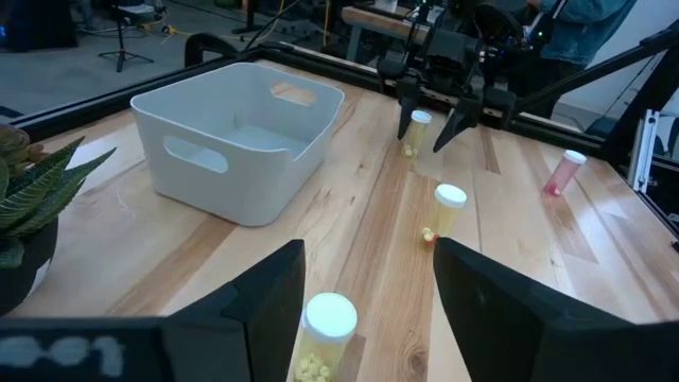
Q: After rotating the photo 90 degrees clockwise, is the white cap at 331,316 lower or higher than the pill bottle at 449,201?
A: Higher.
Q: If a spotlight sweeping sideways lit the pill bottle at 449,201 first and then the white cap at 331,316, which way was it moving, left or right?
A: Left.
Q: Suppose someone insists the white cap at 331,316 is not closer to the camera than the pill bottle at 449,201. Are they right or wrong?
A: Wrong.
